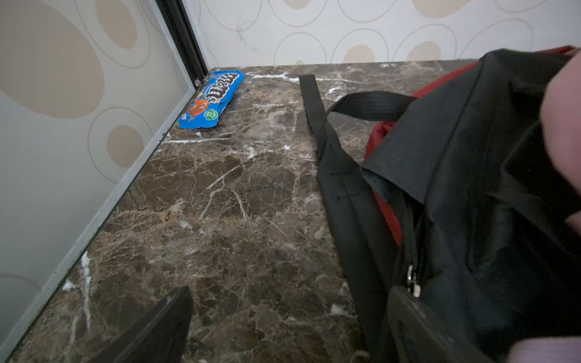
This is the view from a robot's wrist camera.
**Looking at the gripper, is the black backpack @ (487, 188) off to its left or its right?**
Hmm, right.

**What's the distance to the black backpack @ (487, 188) from the camera position?**
12.3 cm from the camera.

